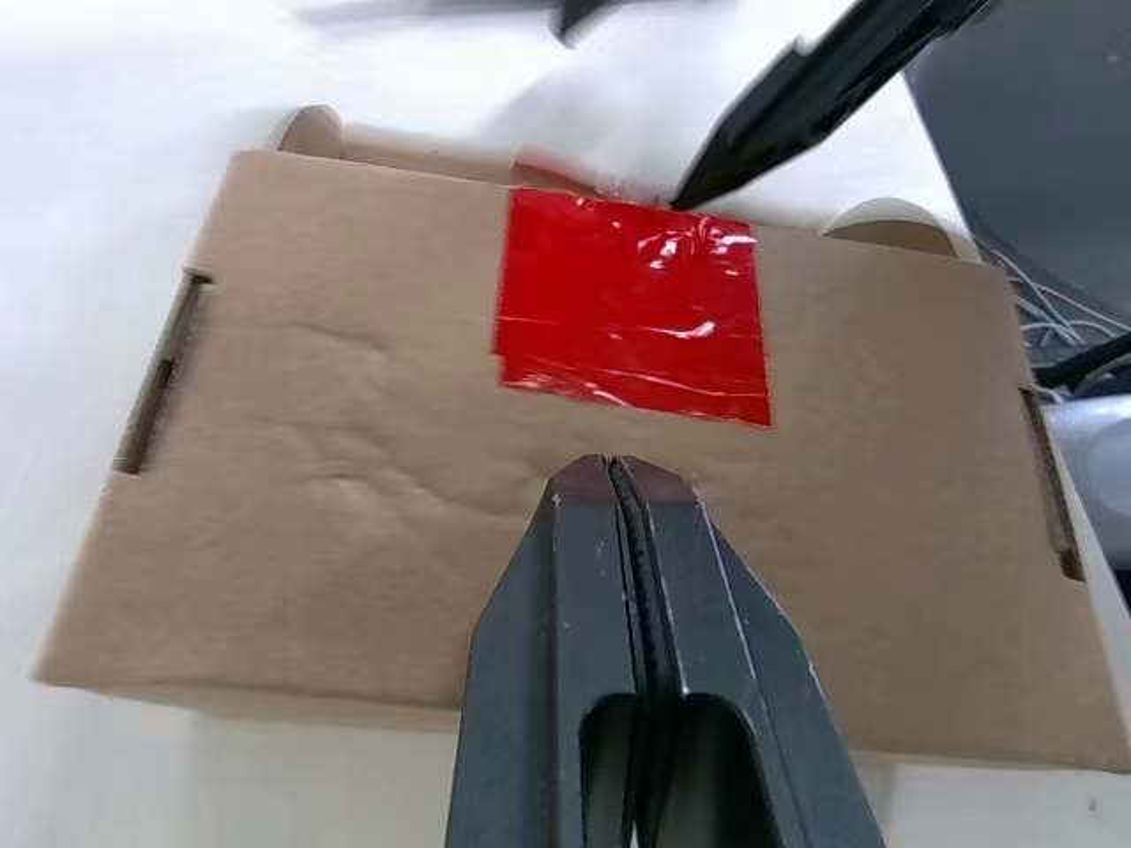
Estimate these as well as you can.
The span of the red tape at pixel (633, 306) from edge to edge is 0.043 metres.
